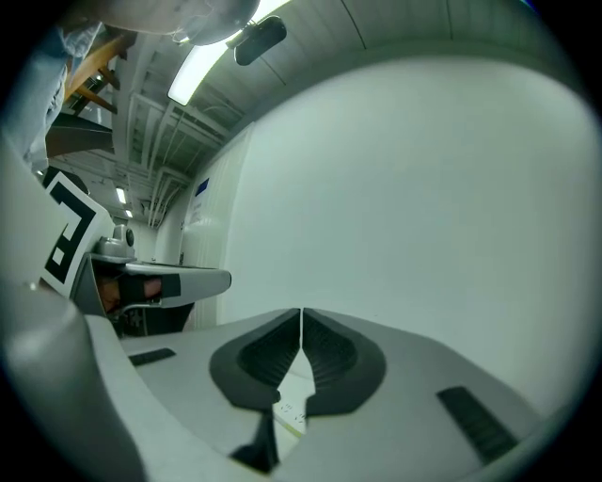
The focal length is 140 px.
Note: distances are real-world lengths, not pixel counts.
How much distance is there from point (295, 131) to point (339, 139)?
0.235m

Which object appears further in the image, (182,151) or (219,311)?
(182,151)

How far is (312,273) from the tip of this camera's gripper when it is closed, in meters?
0.261

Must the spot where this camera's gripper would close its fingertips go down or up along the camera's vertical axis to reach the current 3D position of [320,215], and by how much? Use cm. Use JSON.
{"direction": "up", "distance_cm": 11.9}

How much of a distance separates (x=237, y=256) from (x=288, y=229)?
266 mm

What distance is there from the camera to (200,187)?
101.6cm

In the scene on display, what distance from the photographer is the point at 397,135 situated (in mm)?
305

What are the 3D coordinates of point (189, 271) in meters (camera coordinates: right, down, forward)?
(-0.092, 0.027, 0.097)

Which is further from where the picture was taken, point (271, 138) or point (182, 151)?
point (182, 151)

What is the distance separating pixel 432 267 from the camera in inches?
8.88

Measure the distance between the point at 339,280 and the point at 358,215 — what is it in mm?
164

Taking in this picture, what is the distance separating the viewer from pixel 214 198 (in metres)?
0.789

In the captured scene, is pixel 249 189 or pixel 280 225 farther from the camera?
pixel 249 189

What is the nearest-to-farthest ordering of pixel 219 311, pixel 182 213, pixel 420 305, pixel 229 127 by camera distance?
1. pixel 420 305
2. pixel 219 311
3. pixel 229 127
4. pixel 182 213

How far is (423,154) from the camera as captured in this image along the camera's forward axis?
0.262 meters

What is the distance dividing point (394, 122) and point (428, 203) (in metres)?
0.281

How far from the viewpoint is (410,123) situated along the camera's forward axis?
286 millimetres

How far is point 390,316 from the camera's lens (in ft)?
0.814

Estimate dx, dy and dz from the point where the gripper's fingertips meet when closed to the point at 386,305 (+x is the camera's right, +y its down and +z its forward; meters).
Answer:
(0.185, 0.088, 0.152)

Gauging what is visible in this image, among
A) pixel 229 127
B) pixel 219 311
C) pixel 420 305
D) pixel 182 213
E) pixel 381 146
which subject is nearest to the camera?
pixel 420 305

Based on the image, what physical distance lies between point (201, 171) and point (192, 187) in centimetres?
23.2

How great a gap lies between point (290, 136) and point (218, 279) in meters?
0.635

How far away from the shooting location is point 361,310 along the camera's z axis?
0.283 metres

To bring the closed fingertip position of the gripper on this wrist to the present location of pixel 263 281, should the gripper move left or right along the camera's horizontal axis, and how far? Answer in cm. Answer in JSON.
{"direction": "left", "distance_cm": 11.8}

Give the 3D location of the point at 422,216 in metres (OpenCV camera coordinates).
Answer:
(0.262, -0.050, 0.252)

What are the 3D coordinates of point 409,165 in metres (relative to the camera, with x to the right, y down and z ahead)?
(0.267, -0.183, 0.280)

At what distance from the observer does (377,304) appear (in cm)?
26.9
